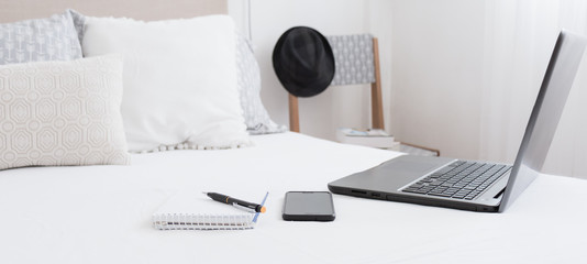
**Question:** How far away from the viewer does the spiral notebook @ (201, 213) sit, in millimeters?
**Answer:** 1529 millimeters.

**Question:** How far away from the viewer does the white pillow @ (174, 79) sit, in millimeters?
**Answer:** 2305 millimeters.

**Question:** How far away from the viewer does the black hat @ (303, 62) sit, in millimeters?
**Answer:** 3144 millimeters.

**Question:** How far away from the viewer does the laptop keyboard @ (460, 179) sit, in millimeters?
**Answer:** 1757 millimeters.

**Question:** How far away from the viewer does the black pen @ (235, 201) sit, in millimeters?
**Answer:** 1608 millimeters.

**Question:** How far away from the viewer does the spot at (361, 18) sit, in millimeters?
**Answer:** 3586 millimeters.

